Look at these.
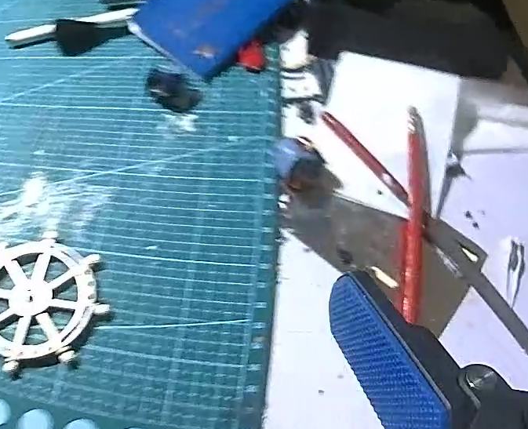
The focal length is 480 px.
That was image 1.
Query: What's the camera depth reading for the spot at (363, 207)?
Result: 255 millimetres
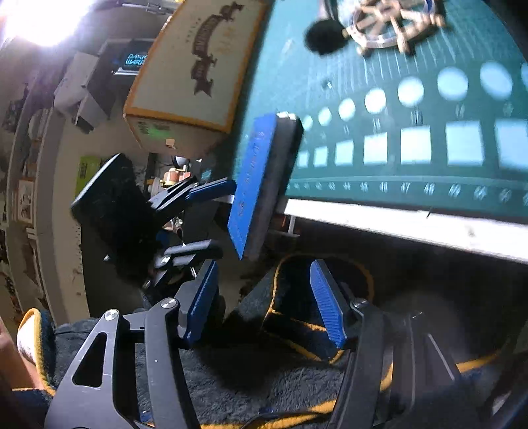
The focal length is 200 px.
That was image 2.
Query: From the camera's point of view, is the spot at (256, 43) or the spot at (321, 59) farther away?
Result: the spot at (256, 43)
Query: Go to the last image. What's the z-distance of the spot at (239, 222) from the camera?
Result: 165 millimetres
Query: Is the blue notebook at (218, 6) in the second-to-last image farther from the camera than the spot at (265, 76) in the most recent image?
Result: yes
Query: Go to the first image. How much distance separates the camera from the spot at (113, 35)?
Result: 320 millimetres
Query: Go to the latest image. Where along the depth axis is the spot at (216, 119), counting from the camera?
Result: 254 millimetres
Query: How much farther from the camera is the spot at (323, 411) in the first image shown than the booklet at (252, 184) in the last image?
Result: 52 millimetres
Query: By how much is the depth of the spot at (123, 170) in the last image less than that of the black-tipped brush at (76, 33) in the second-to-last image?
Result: 130 millimetres
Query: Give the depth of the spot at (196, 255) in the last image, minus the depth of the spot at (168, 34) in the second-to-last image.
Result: -148 millimetres
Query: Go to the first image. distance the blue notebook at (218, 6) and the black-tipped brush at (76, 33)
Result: 104 millimetres
